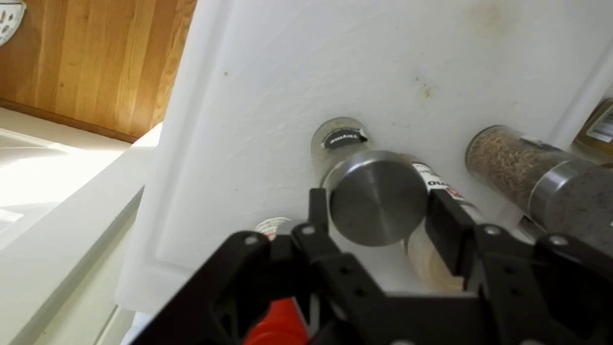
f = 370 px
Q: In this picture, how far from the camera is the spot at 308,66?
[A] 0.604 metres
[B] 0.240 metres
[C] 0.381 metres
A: B
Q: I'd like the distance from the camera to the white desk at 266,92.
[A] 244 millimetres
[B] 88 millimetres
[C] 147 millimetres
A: A
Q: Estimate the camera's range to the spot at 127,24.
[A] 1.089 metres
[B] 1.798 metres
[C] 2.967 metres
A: A
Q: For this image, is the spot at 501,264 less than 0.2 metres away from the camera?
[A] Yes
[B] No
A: A
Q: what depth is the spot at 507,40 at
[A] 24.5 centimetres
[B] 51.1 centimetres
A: A
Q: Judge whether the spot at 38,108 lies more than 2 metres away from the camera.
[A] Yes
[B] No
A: B
